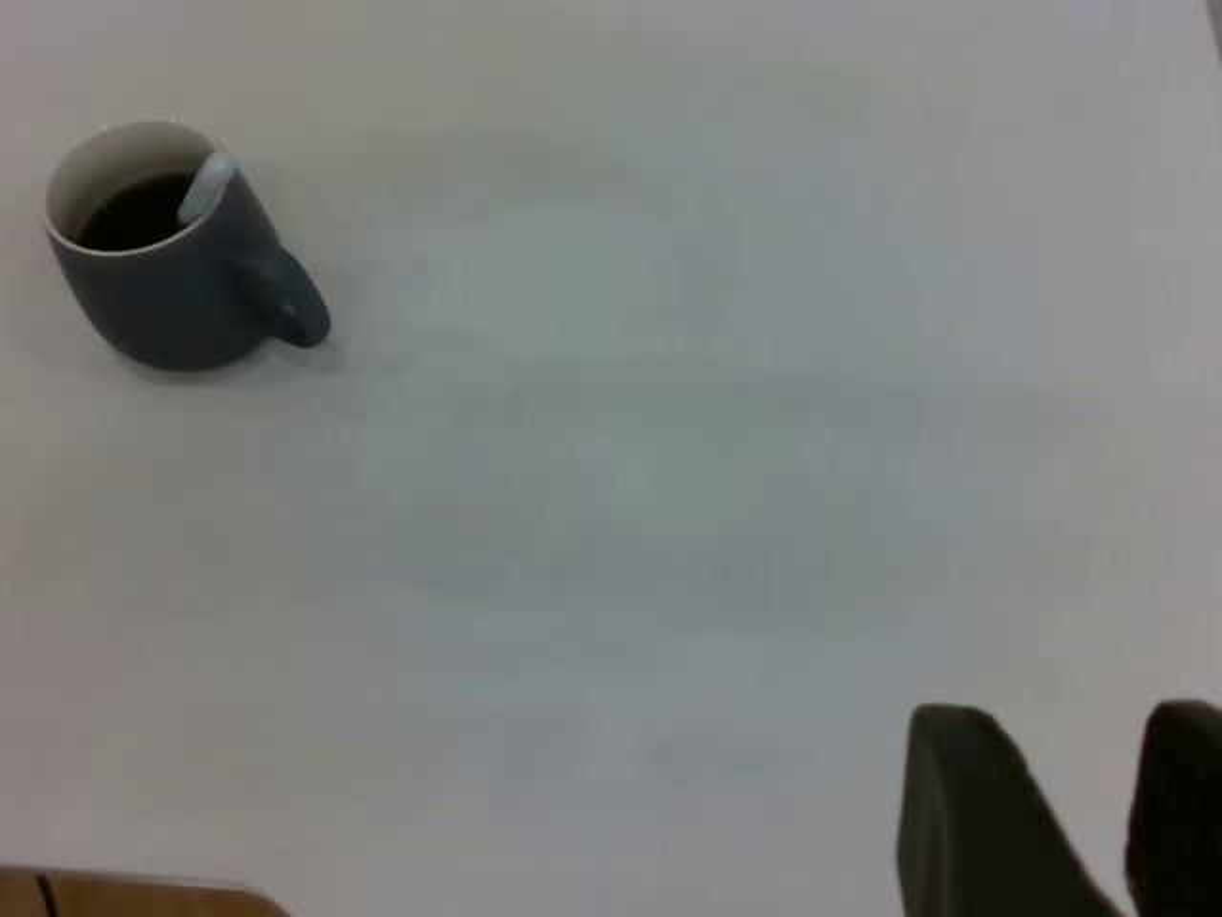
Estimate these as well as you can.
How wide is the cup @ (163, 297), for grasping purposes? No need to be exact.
~11 centimeters.
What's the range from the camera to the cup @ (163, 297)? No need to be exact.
~56 centimeters.
